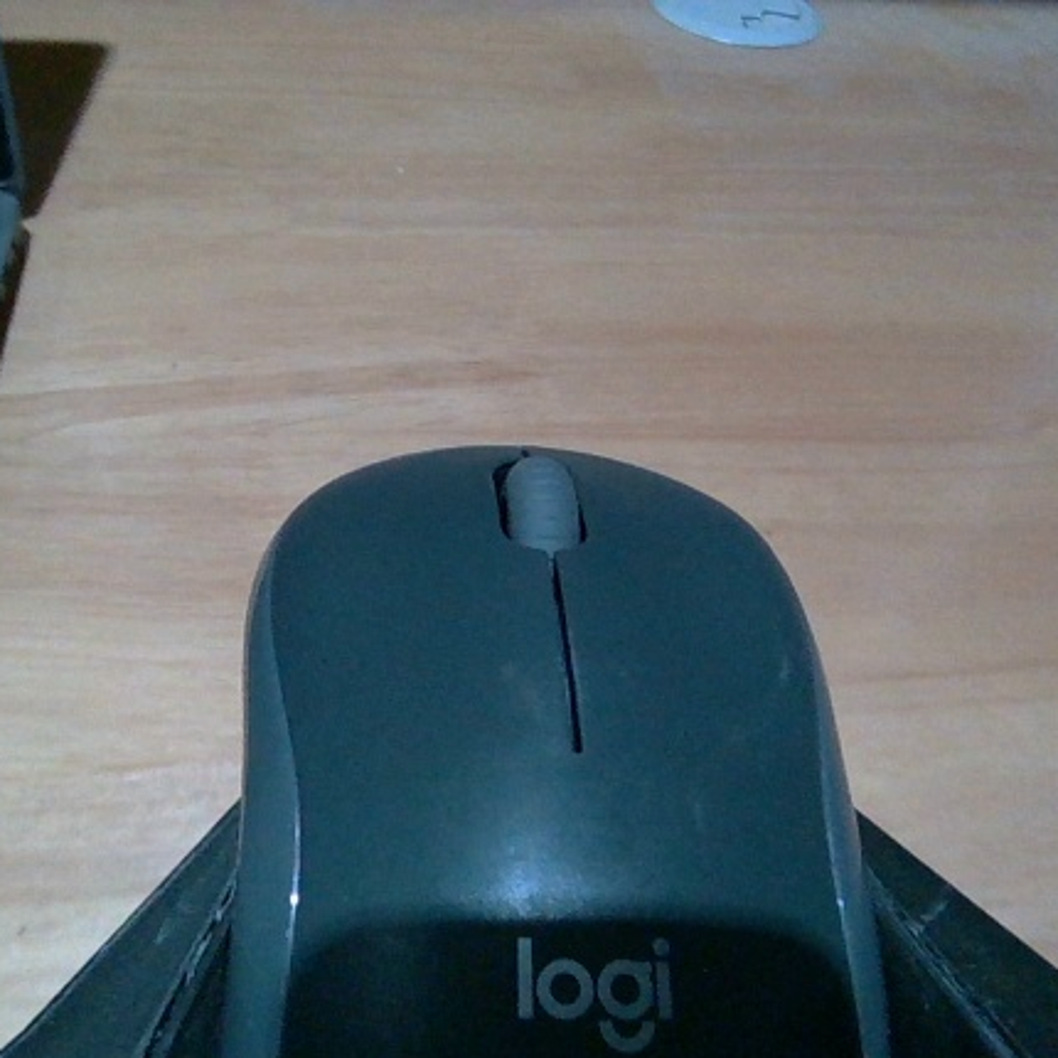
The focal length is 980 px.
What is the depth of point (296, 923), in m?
0.072
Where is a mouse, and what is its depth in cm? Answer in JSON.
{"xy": [554, 921], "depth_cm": 7.0}
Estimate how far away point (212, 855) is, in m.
0.083
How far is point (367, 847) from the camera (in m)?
0.074
